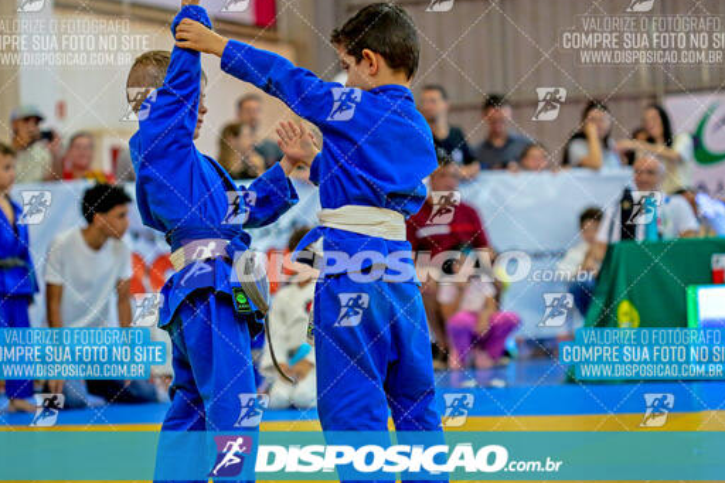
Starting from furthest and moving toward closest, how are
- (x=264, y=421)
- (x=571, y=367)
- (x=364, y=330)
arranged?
(x=571, y=367) → (x=264, y=421) → (x=364, y=330)

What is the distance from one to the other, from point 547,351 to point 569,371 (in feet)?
5.63

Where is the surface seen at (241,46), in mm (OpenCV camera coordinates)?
(-269, -435, 2495)

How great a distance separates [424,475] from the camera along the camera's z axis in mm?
2531

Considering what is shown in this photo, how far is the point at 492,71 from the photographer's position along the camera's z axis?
14.4 meters

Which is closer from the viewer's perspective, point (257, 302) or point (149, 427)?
point (257, 302)

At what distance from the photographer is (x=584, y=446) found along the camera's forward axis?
158 inches

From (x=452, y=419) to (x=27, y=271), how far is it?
254 centimetres

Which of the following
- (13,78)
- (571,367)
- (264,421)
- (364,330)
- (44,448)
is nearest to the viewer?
(364,330)

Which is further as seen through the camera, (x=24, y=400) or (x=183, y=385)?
(x=24, y=400)

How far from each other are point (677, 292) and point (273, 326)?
2.19 metres

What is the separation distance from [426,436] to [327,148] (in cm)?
69

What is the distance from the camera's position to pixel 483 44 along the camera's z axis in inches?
567

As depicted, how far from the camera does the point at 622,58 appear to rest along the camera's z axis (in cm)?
692

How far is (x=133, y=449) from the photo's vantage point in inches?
171

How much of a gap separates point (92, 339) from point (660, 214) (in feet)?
11.2

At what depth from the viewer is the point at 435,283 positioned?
736 cm

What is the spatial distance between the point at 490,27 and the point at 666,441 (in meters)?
10.9

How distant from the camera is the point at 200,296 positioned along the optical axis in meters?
2.82

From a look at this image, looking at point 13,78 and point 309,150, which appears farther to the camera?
point 13,78

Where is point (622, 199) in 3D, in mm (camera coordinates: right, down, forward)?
(1537, -251, 6642)

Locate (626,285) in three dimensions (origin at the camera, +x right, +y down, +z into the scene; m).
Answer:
(1.46, 0.24, 6.23)

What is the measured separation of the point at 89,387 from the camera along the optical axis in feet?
20.8
